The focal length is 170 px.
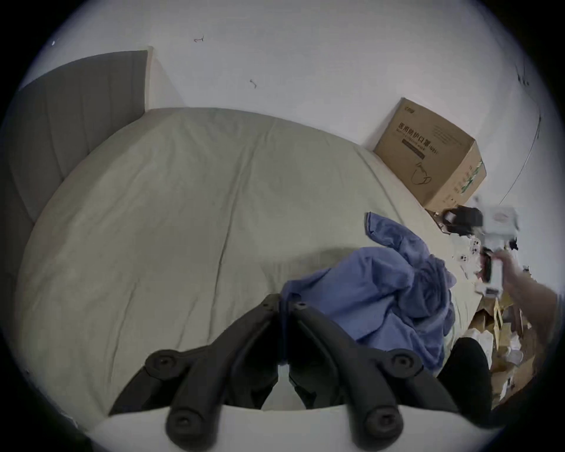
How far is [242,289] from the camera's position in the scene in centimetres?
20.2

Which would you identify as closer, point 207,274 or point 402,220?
point 207,274

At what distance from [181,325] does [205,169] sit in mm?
308

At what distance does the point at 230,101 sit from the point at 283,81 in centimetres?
30.0

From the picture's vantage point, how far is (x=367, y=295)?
0.696ft

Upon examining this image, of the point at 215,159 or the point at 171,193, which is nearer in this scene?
the point at 171,193

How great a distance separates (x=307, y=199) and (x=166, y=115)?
0.749 metres

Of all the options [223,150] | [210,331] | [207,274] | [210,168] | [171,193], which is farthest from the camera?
[223,150]

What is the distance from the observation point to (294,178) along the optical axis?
1.335 feet

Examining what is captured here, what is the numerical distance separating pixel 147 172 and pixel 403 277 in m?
0.539

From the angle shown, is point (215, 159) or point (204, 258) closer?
point (204, 258)

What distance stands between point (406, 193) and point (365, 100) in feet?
2.050

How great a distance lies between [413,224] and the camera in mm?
486

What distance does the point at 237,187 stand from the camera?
12.66 inches

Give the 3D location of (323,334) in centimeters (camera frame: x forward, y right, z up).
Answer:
(6.3, 1.8, -4.8)

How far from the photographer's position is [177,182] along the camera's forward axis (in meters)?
0.286

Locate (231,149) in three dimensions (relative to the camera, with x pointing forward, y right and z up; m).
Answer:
(0.420, -0.142, 0.215)

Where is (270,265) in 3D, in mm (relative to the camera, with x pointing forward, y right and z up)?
(237, -18, -55)

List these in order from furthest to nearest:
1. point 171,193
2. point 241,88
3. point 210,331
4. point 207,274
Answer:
1. point 241,88
2. point 171,193
3. point 207,274
4. point 210,331

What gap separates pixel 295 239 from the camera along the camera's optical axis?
281mm

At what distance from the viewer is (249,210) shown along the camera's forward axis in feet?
0.958

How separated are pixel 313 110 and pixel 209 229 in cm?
92.6

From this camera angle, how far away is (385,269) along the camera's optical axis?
223 millimetres
